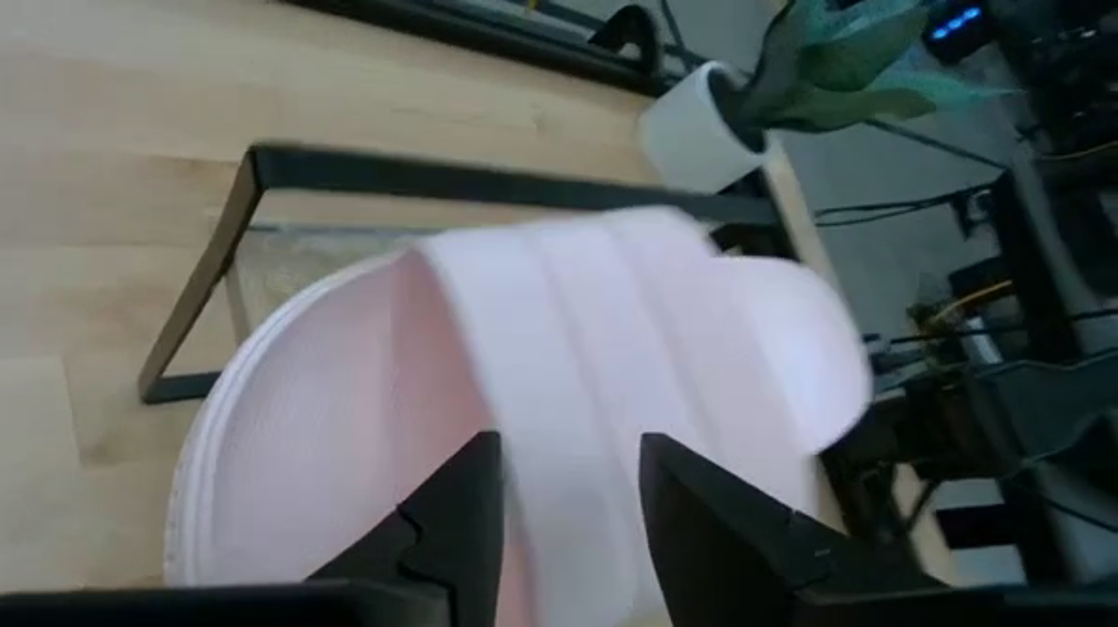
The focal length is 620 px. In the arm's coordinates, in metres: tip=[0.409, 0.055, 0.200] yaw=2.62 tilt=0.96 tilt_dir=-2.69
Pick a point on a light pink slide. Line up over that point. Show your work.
Light pink slide: at (531, 360)
Going straight down, the gripper lands at: (558, 456)
Gap right in the picture ≈ -0.006 m
Gap up in the picture ≈ 0.018 m
Picture right, in the arm's axes = (cos(yaw), sin(yaw)) = (cos(2.62), sin(2.62)) = (-0.867, 0.498)
Picture up, in the arm's axes = (-sin(yaw), cos(yaw)) = (-0.498, -0.867)
Move = gap right · picture right + gap up · picture up = -0.006 · (-0.867, 0.498) + 0.018 · (-0.498, -0.867) = (-0.004, -0.019) m
New position = tip + move = (0.409, 0.055) + (-0.004, -0.019) = (0.405, 0.036) m
Distance to move = √((-0.004)² + (-0.019)²) = 0.019 m
Lined up before the move (within 0.02 m)? 0.019 < 0.02, so yes
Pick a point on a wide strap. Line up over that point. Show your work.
Wide strap: at (567, 341)
Going straight down, the gripper lands at: (558, 456)
Gap right in the picture ≈ 0.003 m
Gap up in the picture ≈ 0.023 m
Picture right, in the arm's axes = (cos(yaw), sin(yaw)) = (cos(2.62), sin(2.62)) = (-0.867, 0.498)
Picture up, in the arm's axes = (-sin(yaw), cos(yaw)) = (-0.498, -0.867)
Move = gap right · picture right + gap up · picture up = 0.003 · (-0.867, 0.498) + 0.023 · (-0.498, -0.867) = (-0.014, -0.018) m
New position = tip + move = (0.409, 0.055) + (-0.014, -0.018) = (0.395, 0.037) m
Distance to move = √((-0.014)² + (-0.018)²) = 0.023 m
Lined up before the move (within 0.02 m)? 0.023 ≥ 0.02, so no
